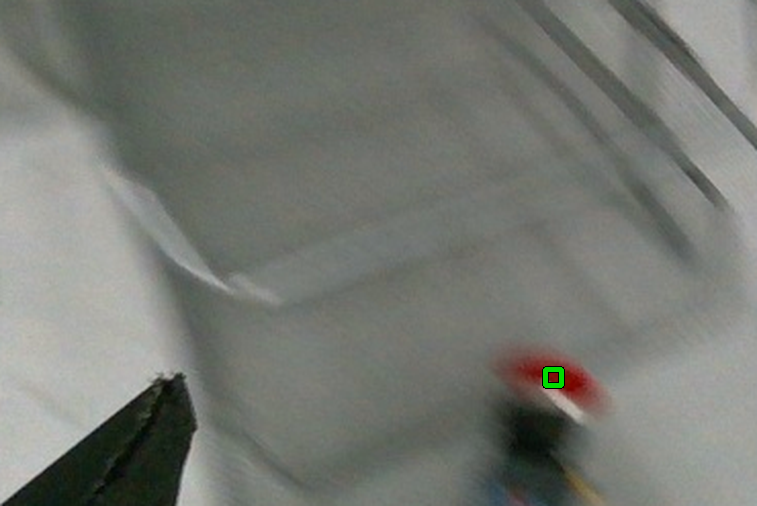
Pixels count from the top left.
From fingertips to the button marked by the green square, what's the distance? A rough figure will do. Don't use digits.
two hundred ten millimetres

